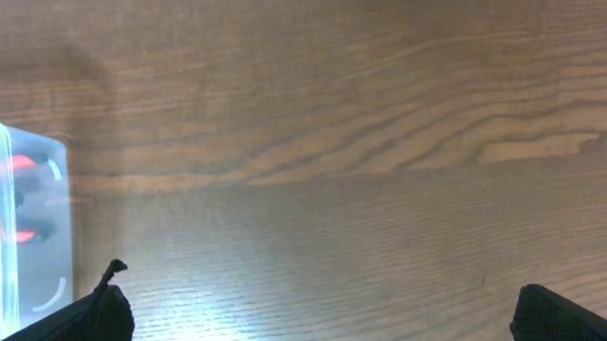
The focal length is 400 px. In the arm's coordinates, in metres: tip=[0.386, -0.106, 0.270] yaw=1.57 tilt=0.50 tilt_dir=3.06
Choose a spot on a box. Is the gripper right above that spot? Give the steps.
Box: pixel (24, 286)
Spot straight below the gripper: (307, 230)
Offset right in the picture ≈ -0.208 m
Offset up in the picture ≈ -0.036 m
Picture right, in the arm's axes = (cos(yaw), sin(yaw)) = (cos(1.57), sin(1.57)) = (0.001, 1.000)
Picture up, in the arm's axes = (-sin(yaw), cos(yaw)) = (-1.000, 0.001)
Move = offset right · picture right + offset up · picture up = -0.208 · (0.001, 1.000) + (-0.036) · (-1.000, 0.001) = (0.036, -0.208) m
New position = tip + move = (0.386, -0.106) + (0.036, -0.208) = (0.422, -0.314) m
Distance to move = √(0.036² + (-0.208)²) = 0.211 m
Lined up (within 0.02 m)? 0.211 ≥ 0.02, so no
